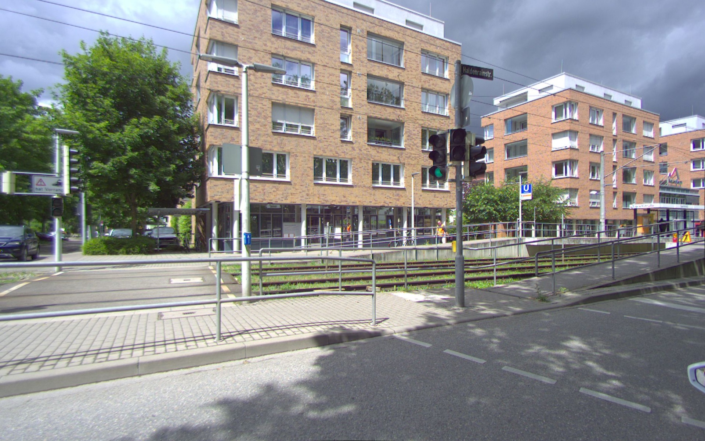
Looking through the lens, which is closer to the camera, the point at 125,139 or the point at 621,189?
the point at 125,139

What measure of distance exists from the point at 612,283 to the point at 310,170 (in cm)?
1698

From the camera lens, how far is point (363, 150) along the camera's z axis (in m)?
24.1

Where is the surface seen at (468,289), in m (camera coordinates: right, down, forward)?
(2.53, 1.41, 8.04)

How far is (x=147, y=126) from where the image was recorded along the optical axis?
722 inches

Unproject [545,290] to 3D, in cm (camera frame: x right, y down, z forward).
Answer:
(415, 142, 790)

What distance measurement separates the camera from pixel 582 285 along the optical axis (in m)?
8.12

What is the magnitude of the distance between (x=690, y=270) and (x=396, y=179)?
1710 cm

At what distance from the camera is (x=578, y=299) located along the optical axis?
721 centimetres

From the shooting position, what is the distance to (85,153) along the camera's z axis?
56.1 feet

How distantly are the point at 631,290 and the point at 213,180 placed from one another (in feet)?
60.2

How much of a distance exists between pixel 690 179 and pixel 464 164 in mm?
67070

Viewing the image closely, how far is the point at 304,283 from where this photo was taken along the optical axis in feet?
29.5

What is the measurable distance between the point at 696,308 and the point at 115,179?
71.4 ft

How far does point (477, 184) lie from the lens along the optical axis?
29.7 meters

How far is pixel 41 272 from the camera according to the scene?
1016 cm

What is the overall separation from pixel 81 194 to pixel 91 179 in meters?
2.21

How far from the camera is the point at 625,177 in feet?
138

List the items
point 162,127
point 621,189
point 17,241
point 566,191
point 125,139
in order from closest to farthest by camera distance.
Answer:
point 17,241, point 125,139, point 162,127, point 566,191, point 621,189

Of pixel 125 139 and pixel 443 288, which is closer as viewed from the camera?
pixel 443 288

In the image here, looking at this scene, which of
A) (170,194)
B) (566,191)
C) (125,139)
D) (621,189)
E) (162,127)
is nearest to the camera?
(125,139)

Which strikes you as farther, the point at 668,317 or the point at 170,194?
the point at 170,194

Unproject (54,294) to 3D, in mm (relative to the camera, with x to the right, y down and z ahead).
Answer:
(-5717, 1300, 6883)
